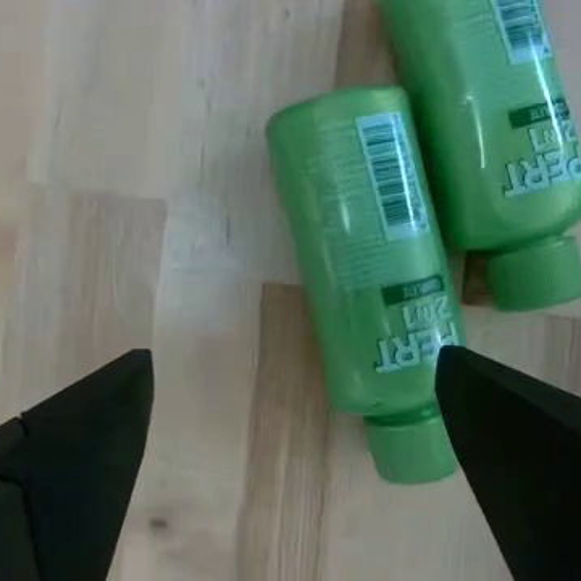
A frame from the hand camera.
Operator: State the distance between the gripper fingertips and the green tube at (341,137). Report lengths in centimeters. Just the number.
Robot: 6.1
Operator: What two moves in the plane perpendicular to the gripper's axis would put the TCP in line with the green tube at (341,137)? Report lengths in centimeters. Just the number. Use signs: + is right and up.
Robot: [1.0, 4.5]
